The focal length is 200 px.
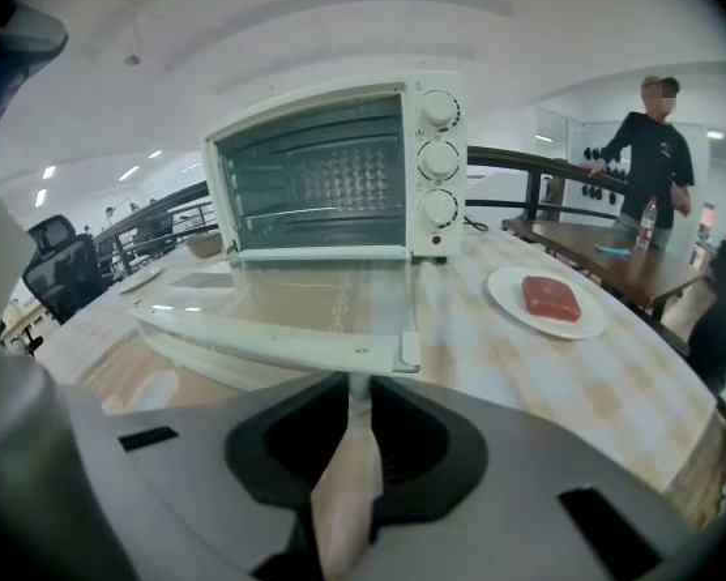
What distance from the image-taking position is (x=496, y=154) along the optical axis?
0.632 meters

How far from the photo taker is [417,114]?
0.185m

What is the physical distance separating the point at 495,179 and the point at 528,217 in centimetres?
175.0

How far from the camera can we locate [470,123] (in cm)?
325.9

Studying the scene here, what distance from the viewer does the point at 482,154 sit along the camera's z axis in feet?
2.099

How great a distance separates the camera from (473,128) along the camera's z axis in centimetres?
327.2

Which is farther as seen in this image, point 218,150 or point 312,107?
point 218,150

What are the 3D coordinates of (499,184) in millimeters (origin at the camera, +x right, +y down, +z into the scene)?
(1687, -1285, 1942)

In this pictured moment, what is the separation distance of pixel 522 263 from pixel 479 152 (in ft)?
2.186

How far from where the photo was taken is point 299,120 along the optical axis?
0.239m

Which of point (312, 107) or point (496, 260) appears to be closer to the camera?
point (312, 107)

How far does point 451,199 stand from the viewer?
23.1 centimetres

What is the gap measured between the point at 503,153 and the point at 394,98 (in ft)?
2.599

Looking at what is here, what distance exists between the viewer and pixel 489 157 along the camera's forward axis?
64.0cm

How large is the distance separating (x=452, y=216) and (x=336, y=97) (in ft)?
0.753

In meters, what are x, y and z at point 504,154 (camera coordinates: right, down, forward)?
(0.614, -0.579, 0.628)

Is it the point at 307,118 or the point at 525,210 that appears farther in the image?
the point at 525,210

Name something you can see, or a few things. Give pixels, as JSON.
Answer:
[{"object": "handle", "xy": [272, 340]}]
